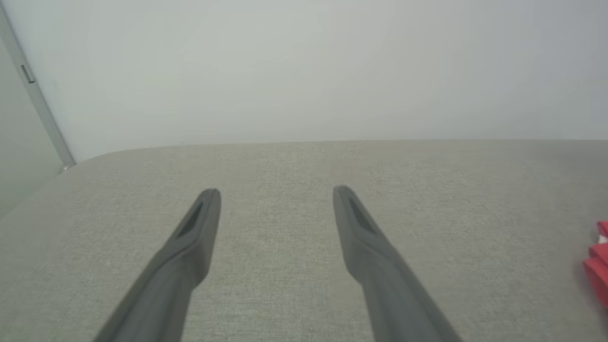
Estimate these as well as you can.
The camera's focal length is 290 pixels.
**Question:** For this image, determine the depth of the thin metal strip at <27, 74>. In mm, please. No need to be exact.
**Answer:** 556 mm.

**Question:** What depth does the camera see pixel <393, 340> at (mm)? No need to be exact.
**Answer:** Depth: 61 mm.

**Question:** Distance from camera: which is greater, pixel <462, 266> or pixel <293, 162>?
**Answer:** It's pixel <293, 162>.

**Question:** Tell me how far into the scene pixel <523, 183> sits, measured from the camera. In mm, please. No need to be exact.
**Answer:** It's about 329 mm away.

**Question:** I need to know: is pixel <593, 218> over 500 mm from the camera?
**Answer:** no

